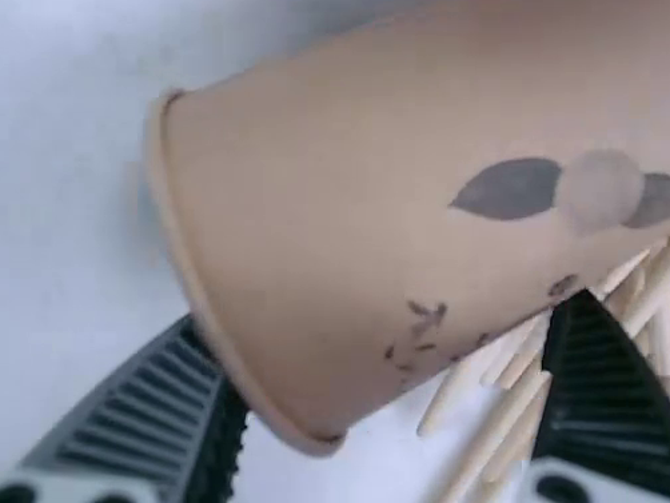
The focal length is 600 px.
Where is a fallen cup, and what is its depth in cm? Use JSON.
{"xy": [415, 196], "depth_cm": 8.9}
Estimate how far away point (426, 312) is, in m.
0.093
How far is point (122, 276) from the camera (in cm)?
17.1
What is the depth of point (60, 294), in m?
0.173
